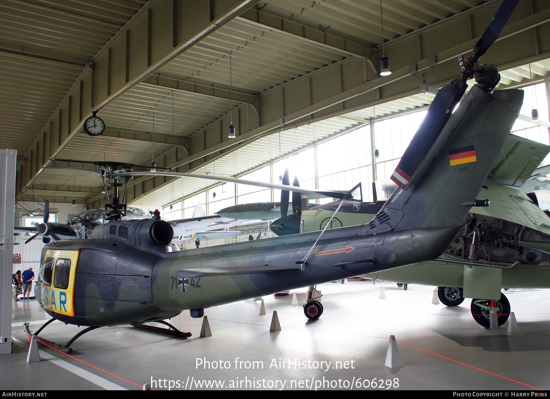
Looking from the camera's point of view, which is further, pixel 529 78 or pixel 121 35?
pixel 529 78

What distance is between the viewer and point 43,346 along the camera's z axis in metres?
7.54

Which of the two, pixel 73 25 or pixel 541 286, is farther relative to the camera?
pixel 73 25

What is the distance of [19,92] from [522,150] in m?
16.8

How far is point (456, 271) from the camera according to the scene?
8742mm

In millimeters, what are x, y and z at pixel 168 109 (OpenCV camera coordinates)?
(-5116, -4340, 18375)

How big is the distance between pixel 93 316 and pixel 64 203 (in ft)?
121

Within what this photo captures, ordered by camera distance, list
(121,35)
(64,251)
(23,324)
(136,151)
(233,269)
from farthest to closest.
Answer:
(136,151)
(121,35)
(23,324)
(64,251)
(233,269)

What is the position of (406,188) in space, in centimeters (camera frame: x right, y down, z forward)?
(182, -15, 531)

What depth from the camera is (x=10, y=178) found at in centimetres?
735

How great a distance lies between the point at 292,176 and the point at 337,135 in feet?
13.9

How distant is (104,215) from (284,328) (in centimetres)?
474

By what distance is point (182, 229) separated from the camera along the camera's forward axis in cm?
1689

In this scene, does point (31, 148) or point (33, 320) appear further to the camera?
point (31, 148)

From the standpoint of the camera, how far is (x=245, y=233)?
3359 cm

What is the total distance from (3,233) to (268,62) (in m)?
10.5

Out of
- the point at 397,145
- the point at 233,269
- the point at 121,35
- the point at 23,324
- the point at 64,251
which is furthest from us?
the point at 397,145

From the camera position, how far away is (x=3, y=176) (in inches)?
287

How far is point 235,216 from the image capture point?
44.8 ft

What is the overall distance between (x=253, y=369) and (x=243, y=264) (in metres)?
1.55

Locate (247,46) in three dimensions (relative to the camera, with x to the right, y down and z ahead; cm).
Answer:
(-95, -527, 1314)

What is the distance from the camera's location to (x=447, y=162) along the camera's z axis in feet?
16.8

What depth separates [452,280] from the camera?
885 cm
